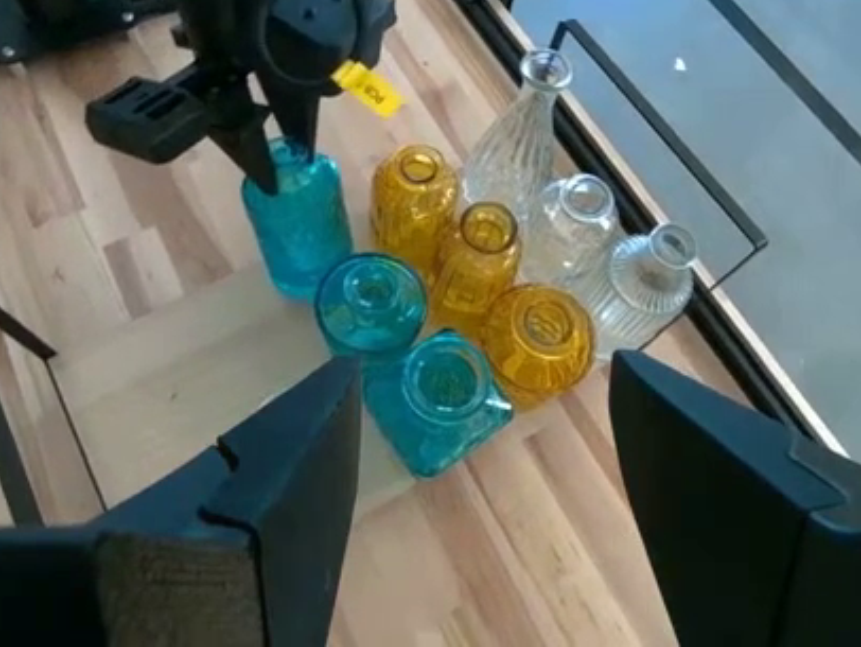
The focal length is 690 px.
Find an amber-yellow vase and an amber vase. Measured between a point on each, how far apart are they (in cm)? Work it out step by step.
Amber-yellow vase: at (539, 325), depth ≈ 40.9 cm
Amber vase: at (478, 257), depth ≈ 41.9 cm
Difference in the image plane ≈ 5.4 cm
Depth difference = 41.9 - 40.9 = 1.0 cm
Distance = √(difference in the image plane² + depth difference²) = √(5.4² + 1.0²) = 5.5 cm
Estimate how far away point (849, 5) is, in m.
2.061
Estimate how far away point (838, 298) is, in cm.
159.6
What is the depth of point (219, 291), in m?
0.504
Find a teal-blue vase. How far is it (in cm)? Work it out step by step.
Pixel: (297, 219)
Edges: (255, 231), (341, 202)
Size in pixels = √((341 - 255)² + (231 - 202)²) = 91 px
Actual size ≈ 5.8 cm
Distance = focal length · actual size / size in pixels = 690 · 5.8 / 91 = 44.0 cm
